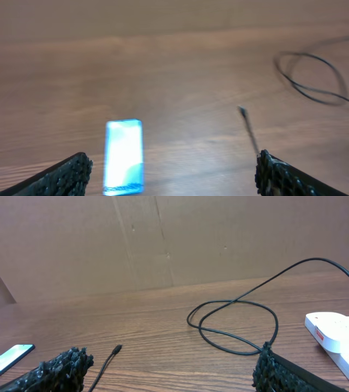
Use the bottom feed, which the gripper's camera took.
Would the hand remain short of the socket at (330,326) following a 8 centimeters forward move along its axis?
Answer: Yes
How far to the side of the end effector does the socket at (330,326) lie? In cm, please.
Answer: Right: 24.0 centimeters
